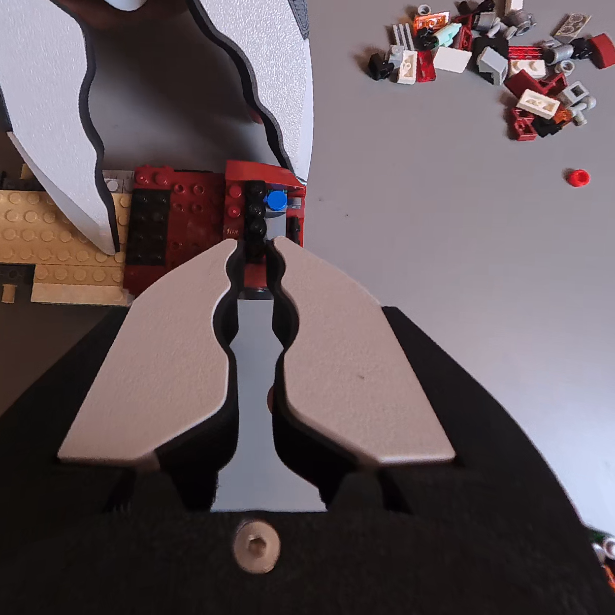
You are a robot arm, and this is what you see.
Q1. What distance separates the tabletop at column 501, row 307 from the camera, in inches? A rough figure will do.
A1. 8 in

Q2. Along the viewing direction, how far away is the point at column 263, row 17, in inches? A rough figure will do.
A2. 5 in

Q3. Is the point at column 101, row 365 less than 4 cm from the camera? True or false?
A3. false

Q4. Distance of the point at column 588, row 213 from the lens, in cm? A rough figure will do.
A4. 20 cm

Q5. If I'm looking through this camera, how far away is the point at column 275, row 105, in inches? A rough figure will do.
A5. 5 in

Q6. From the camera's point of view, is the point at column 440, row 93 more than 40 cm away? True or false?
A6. false

